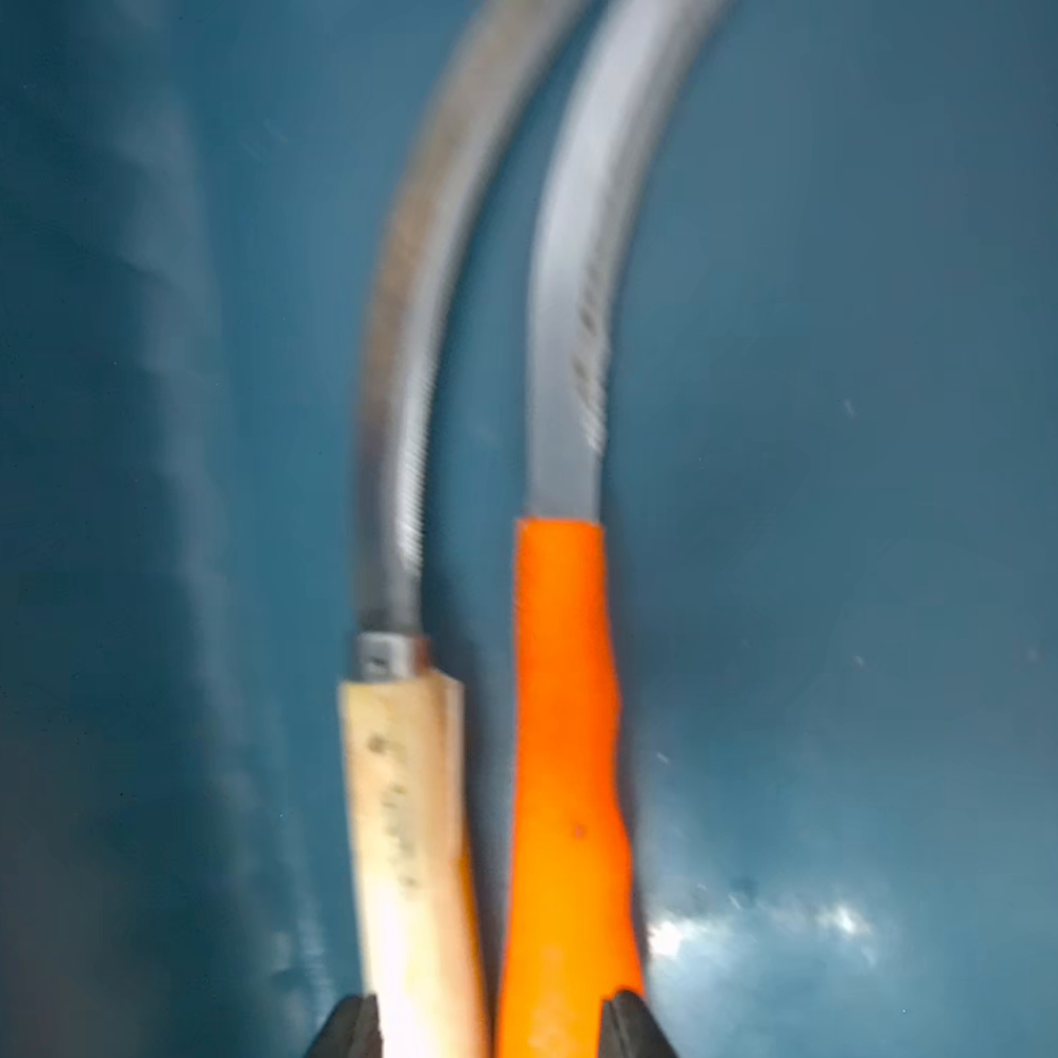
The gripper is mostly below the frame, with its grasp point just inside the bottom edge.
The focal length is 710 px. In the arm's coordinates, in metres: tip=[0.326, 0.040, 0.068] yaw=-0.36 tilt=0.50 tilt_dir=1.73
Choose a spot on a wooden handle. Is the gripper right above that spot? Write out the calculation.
Wooden handle: pixel (405, 716)
Spot straight below the gripper: (545, 919)
Gap right in the picture ≈ -0.027 m
Gap up in the picture ≈ 0.035 m
Picture right, in the arm's axes = (cos(yaw), sin(yaw)) = (cos(-0.36), sin(-0.36)) = (0.936, -0.352)
Picture up, in the arm's axes = (-sin(yaw), cos(yaw)) = (0.352, 0.936)
Move = gap right · picture right + gap up · picture up = -0.027 · (0.936, -0.352) + 0.035 · (0.352, 0.936) = (-0.013, 0.042) m
Goal = tip + move = (0.326, 0.040) + (-0.013, 0.042) = (0.313, 0.082) m
Distance to move = √((-0.013)² + 0.042²) = 0.044 m
Lined up (within 0.02 m)? 0.044 ≥ 0.02, so no
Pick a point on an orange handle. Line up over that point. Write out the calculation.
Orange handle: pixel (573, 953)
Spot straight below the gripper: (545, 919)
Gap right in the picture ≈ 0.005 m
Gap up in the picture ≈ -0.005 m
Picture right, in the arm's axes = (cos(yaw), sin(yaw)) = (cos(-0.36), sin(-0.36)) = (0.936, -0.352)
Picture up, in the arm's axes = (-sin(yaw), cos(yaw)) = (0.352, 0.936)
Move = gap right · picture right + gap up · picture up = 0.005 · (0.936, -0.352) + (-0.005) · (0.352, 0.936) = (0.003, -0.006) m
Goal = tip + move = (0.326, 0.040) + (0.003, -0.006) = (0.329, 0.034) m
Distance to move = √(0.003² + (-0.006)²) = 0.007 m
Already lined up (within 0.02 m)? 0.007 < 0.02, so yes
